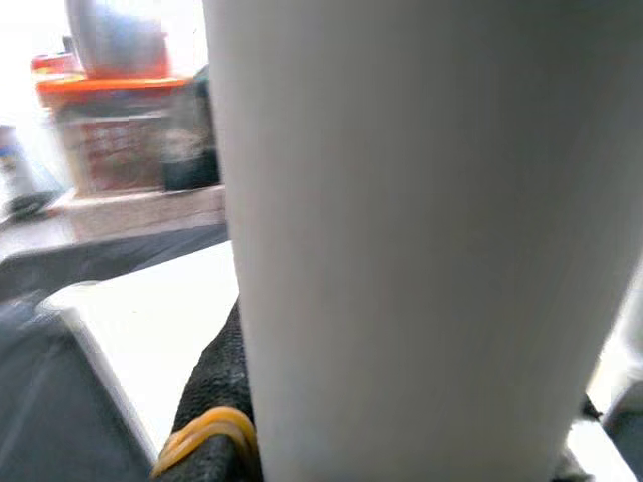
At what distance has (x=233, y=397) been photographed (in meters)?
0.066

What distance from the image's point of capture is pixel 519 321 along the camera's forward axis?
0.160 feet

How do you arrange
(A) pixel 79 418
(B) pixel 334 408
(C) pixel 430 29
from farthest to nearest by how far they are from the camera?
(A) pixel 79 418 > (B) pixel 334 408 > (C) pixel 430 29

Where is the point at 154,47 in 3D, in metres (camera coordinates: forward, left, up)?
(1.021, 0.427, 0.477)

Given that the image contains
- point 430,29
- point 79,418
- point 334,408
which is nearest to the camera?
point 430,29

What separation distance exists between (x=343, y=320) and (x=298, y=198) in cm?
1.7

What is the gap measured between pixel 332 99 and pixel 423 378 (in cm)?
3.7

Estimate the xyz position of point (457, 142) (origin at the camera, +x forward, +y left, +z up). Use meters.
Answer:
(0.041, -0.014, 0.010)

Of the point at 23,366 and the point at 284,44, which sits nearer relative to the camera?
the point at 284,44

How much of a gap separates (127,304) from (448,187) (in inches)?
18.31

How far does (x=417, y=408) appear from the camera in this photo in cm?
5.6

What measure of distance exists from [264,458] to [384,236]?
1.77 inches

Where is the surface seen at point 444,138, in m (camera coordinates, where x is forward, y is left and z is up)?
(0.041, -0.012, 0.010)

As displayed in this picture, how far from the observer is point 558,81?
3.8cm

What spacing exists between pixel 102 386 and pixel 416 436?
1.349 ft

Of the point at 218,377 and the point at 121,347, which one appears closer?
the point at 218,377

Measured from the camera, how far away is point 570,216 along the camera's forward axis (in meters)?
0.042

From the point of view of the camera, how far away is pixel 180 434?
0.203 feet

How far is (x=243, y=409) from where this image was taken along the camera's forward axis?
0.066 m

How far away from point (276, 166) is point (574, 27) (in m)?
0.032

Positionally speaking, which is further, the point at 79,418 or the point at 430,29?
the point at 79,418

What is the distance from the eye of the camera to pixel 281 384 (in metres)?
0.061

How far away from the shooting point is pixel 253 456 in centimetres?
6.6
